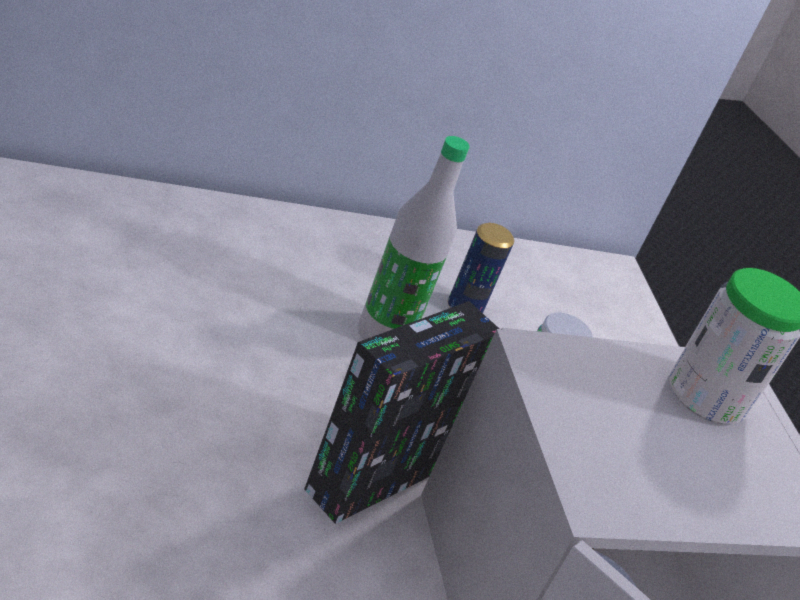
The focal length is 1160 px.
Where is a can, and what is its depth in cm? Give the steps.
Location: (482, 266)
Endpoints: (464, 261), (498, 276)
Span in the image = √((498 - 464)² + (276 - 261)²) = 37 px
True span ≈ 5.0 cm
Depth = focal length · true span / span in the image = 1160 · 5.0 / 37 = 156.8 cm
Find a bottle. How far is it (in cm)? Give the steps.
Location: (416, 248)
Endpoints: (391, 231), (448, 252)
Span in the image = √((448 - 391)² + (252 - 231)²) = 61 px
True span ≈ 7.5 cm
Depth = focal length · true span / span in the image = 1160 · 7.5 / 61 = 142.6 cm
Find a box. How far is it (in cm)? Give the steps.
Location: (397, 409)
Endpoints: (340, 521), (439, 312)
Span in the image = √((439 - 340)² + (521 - 312)²) = 231 px
True span ≈ 25.2 cm
Depth = focal length · true span / span in the image = 1160 · 25.2 / 231 = 126.5 cm
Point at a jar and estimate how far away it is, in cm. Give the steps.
Location: (738, 346)
Endpoints: (698, 415), (780, 278)
Span in the image = √((780 - 698)² + (415 - 278)²) = 160 px
True span ≈ 15.6 cm
Depth = focal length · true span / span in the image = 1160 · 15.6 / 160 = 113.1 cm
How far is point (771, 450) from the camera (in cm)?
115.2
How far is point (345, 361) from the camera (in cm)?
146.5
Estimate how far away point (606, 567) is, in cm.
96.1
